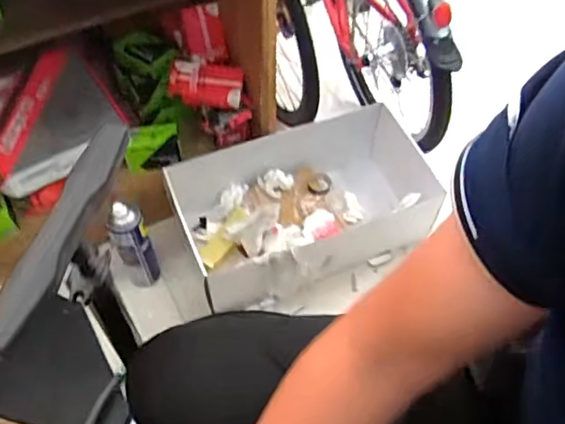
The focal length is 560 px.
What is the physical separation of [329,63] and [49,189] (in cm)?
81.9

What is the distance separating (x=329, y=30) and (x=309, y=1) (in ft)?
0.301

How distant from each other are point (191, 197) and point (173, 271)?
0.166m

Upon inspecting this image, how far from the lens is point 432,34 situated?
0.993 metres

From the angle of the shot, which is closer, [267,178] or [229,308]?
[229,308]

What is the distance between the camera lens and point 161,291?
1176 mm

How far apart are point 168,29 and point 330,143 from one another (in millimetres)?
434

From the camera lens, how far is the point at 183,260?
1.223 m

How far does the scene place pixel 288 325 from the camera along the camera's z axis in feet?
1.860

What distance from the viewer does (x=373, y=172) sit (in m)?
1.290

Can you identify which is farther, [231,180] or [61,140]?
[231,180]

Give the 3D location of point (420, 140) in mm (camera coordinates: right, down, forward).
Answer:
(304, -158, 1217)

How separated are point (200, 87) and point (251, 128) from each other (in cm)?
16.7

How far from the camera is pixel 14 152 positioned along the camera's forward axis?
1078 mm

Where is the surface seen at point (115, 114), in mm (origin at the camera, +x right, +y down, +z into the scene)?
(-341, -199, 1141)

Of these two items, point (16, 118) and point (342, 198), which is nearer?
point (16, 118)

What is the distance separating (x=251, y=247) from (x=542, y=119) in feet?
2.892

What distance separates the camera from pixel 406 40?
3.981 ft

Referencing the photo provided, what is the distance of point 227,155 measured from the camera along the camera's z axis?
46.49 inches

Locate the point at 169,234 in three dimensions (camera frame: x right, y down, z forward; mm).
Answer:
(-249, 51, 1230)

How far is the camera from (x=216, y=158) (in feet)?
3.838
